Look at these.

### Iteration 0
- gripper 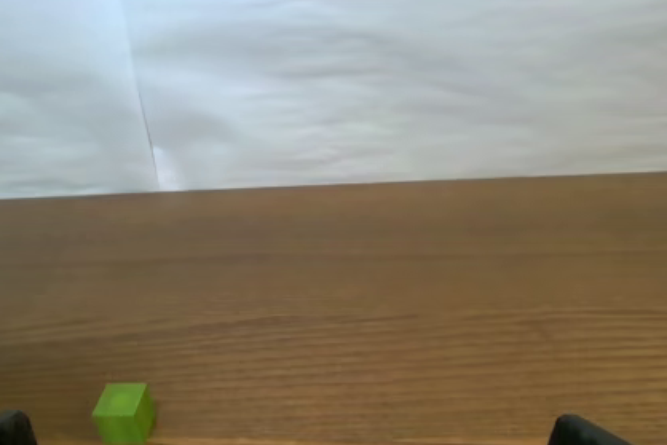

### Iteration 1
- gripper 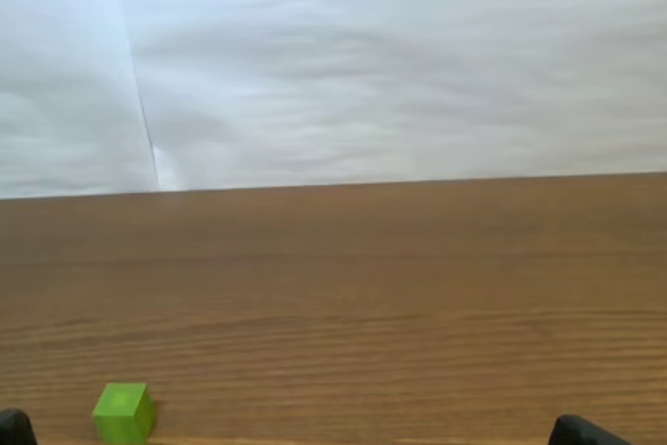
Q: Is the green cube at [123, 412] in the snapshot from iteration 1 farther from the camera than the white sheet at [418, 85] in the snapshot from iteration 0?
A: No.
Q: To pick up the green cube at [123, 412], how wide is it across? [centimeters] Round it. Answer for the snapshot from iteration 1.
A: 4 cm.
